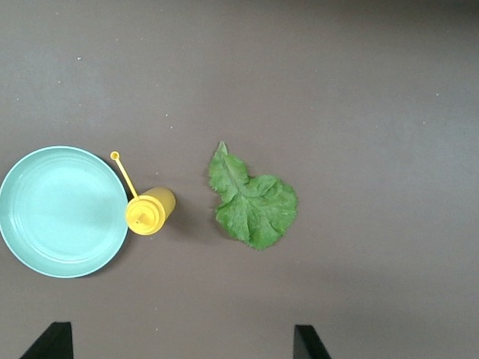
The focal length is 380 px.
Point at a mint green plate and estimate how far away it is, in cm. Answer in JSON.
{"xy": [61, 212], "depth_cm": 57.7}
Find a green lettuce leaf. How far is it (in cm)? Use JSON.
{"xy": [254, 204], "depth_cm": 57.1}
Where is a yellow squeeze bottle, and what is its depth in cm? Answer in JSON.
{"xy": [149, 210], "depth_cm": 43.2}
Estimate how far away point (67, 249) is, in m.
0.581
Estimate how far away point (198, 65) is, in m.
0.567
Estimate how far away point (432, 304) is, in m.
0.600
